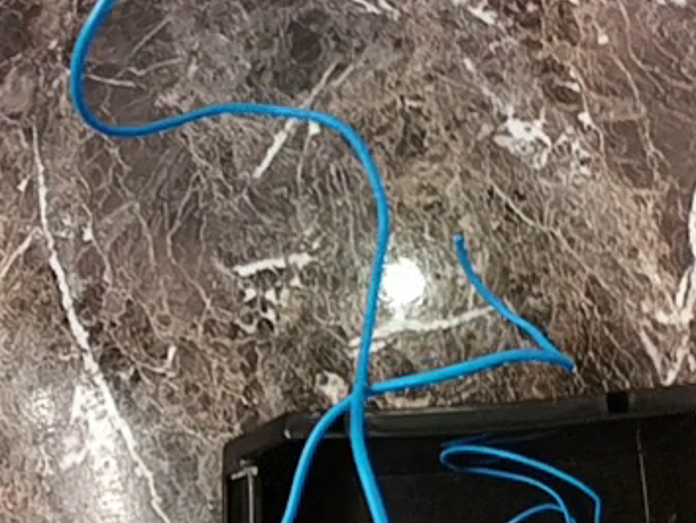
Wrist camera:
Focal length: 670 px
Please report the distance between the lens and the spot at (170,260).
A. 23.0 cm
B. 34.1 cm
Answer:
B
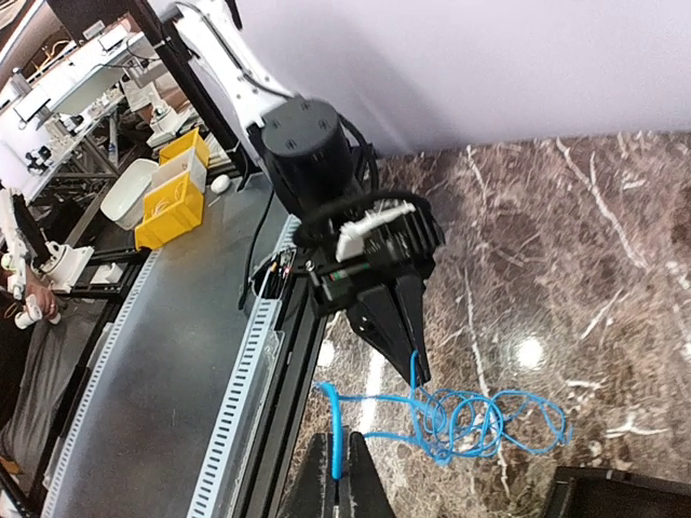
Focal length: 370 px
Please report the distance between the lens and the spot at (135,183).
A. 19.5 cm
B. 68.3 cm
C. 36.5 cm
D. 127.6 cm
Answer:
D
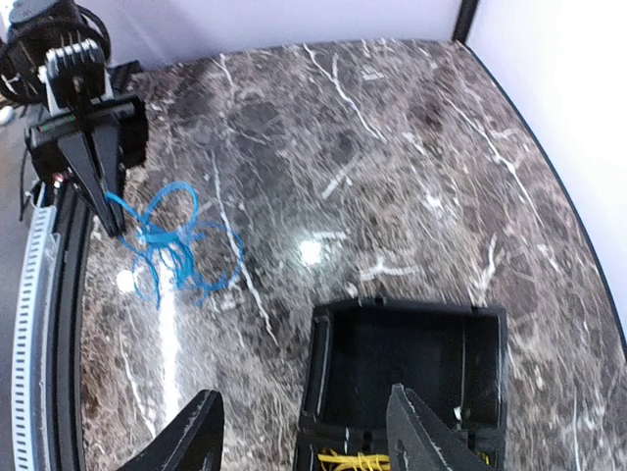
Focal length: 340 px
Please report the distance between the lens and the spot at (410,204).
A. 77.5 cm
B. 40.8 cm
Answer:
B
